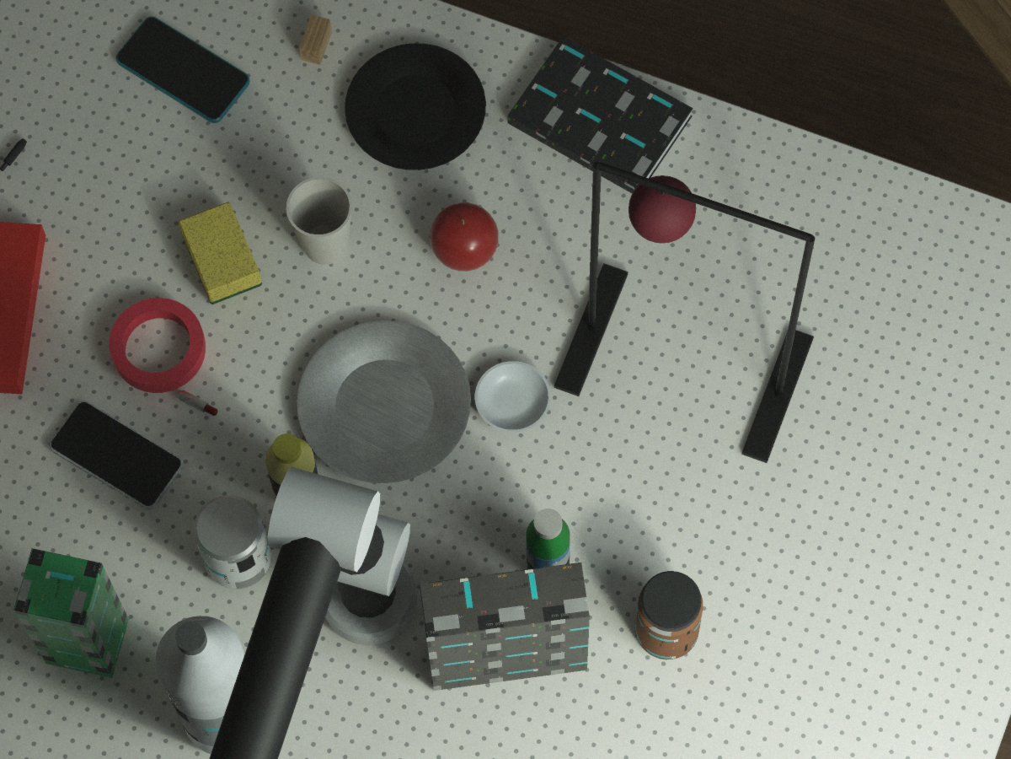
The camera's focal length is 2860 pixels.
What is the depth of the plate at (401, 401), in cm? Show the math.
Actual size ~ 19.5 cm
Edge pixels: (296, 401), (470, 401)
Size in the image = 470 - 296 = 174 px
Depth = focal length * actual size / size in the image = 2860 * 19.5 / 174 = 320.5 cm
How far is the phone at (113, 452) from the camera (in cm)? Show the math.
Actual size ~ 14.3 cm
Edge pixels: (63, 422), (168, 486)
Size in the image = sqrt((168 - 63)**2 + (486 - 422)**2) = 123 px
Depth = focal length * actual size / size in the image = 2860 * 14.3 / 123 = 332.5 cm
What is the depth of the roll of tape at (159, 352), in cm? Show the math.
Actual size ~ 11.2 cm
Edge pixels: (142, 300), (172, 390)
Size in the image = sqrt((172 - 142)**2 + (390 - 300)**2) = 95 px
Depth = focal length * actual size / size in the image = 2860 * 11.2 / 95 = 337.2 cm
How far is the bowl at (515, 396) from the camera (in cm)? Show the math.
Actual size ~ 8.4 cm
Edge pixels: (475, 396), (550, 396)
Size in the image = 550 - 475 = 75 px
Depth = focal length * actual size / size in the image = 2860 * 8.4 / 75 = 320.3 cm
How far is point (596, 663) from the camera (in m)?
3.11
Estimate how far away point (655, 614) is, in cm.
301.0
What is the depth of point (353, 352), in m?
3.24
